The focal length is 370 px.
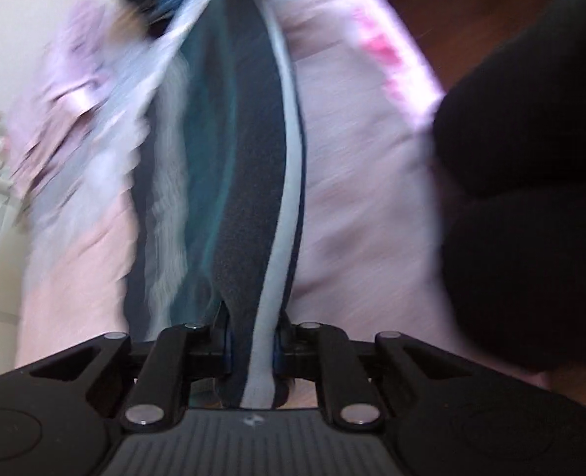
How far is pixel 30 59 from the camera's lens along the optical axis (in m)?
1.092

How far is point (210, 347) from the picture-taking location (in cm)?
9.8

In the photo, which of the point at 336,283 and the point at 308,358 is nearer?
the point at 308,358

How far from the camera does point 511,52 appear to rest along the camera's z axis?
9.07 inches

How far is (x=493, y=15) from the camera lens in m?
0.741

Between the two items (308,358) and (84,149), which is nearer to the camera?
(308,358)

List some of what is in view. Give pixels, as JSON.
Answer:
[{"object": "pale pink cloth", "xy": [359, 162]}, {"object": "striped garment", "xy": [245, 182]}]

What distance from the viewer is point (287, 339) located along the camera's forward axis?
0.344 feet

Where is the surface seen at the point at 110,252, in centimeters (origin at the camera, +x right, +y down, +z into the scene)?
(-30.4, 2.6, 56.6)

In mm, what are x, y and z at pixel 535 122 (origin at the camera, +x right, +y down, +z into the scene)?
(180, -81, 216)

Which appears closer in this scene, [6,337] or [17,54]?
[17,54]

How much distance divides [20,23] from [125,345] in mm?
1540

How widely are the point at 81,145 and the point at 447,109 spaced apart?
3.371ft

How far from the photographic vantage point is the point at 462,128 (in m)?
0.287

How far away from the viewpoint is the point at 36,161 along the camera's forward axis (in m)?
1.066

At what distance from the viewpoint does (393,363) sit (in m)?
0.082

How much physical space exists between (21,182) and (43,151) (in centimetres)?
28.3

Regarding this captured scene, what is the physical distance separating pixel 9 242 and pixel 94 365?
2535 mm
